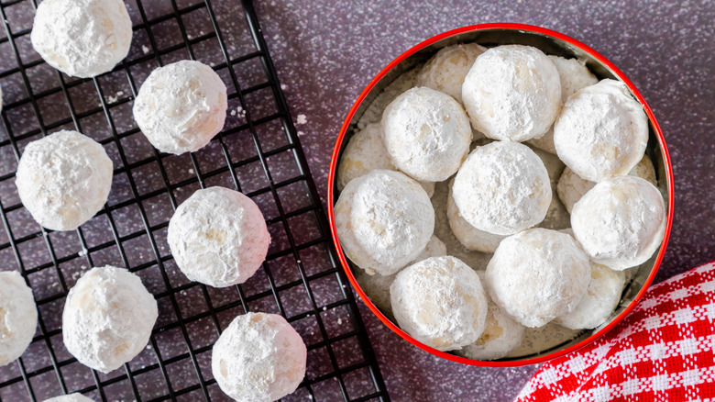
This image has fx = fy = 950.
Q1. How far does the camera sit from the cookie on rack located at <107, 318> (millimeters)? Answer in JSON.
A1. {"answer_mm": 344}

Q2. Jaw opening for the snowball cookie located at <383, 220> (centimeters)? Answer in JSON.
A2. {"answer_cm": 4}

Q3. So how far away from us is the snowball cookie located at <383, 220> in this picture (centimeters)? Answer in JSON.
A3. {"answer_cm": 33}

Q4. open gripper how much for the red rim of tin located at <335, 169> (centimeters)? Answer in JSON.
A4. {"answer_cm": 12}

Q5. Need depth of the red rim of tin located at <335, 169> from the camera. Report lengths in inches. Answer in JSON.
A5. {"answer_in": 13}

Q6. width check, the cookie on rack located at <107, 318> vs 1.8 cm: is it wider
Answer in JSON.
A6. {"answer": true}

